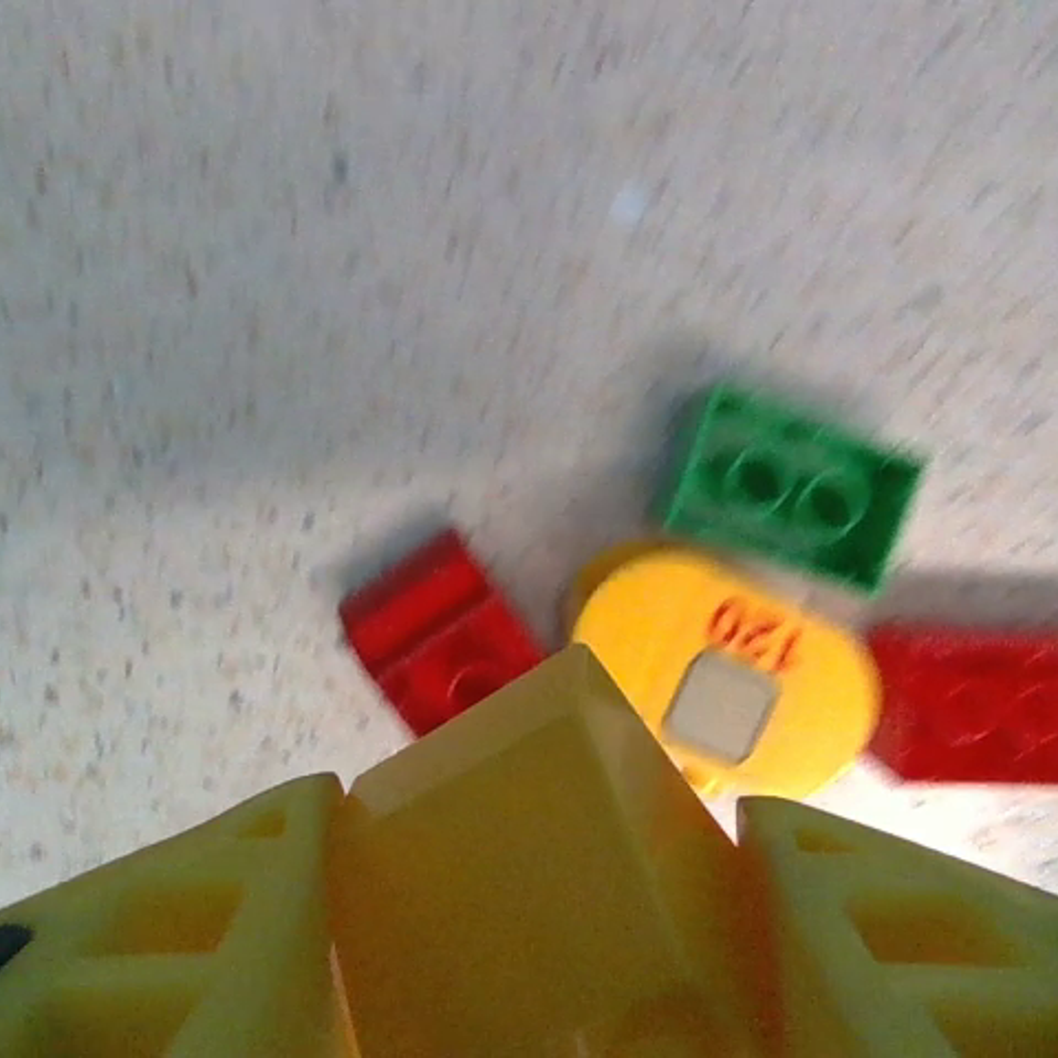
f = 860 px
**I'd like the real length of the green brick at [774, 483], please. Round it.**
I'd say 5 centimetres.

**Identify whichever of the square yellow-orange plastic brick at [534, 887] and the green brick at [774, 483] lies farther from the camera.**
The green brick, I'd say.

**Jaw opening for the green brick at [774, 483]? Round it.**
I'd estimate 3 centimetres.

